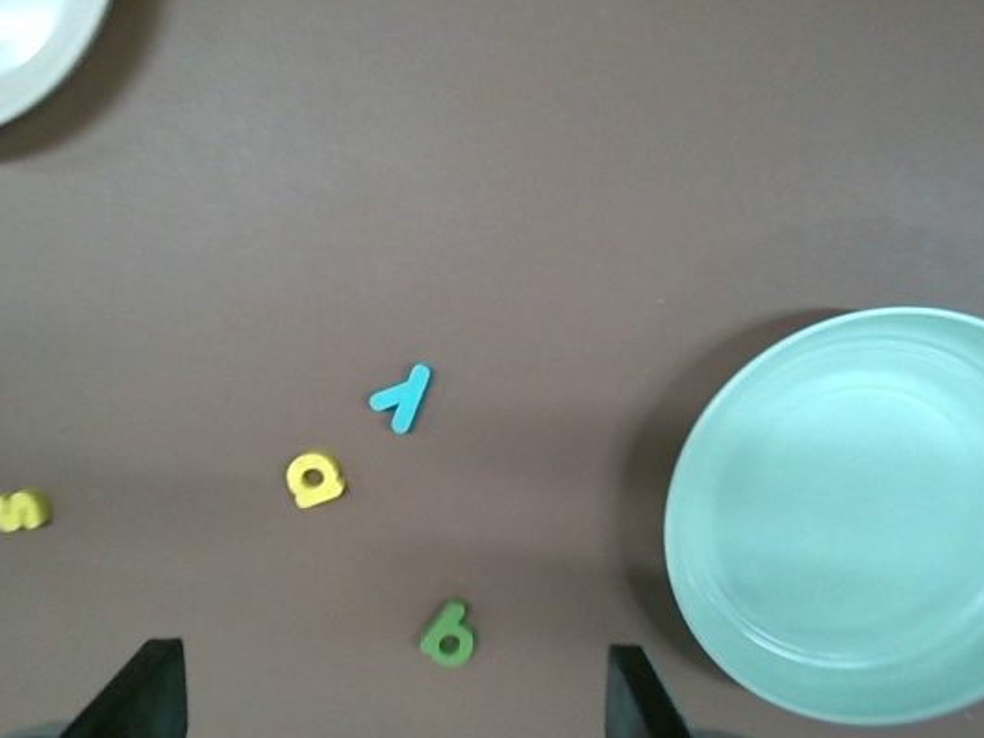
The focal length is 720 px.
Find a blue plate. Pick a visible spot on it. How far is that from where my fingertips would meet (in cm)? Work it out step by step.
Where the fingertips would meet: pixel (402, 661), depth: about 16.4 cm
Blue plate: pixel (855, 494), depth: about 34.3 cm
Ahead = object depth - fingertip depth = 34.3 - 16.4 = 17.9 cm
Right of the fingertips: about 20.6 cm
Down from the fingertips: about -1.4 cm
Total distance = sqrt(ahead^2 + right^2 + down^2) = sqrt(17.9^2 + 20.6^2 + (-1.4)^2) = 27.3 cm
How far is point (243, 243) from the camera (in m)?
0.34
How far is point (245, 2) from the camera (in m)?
0.33
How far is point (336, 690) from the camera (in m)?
0.38
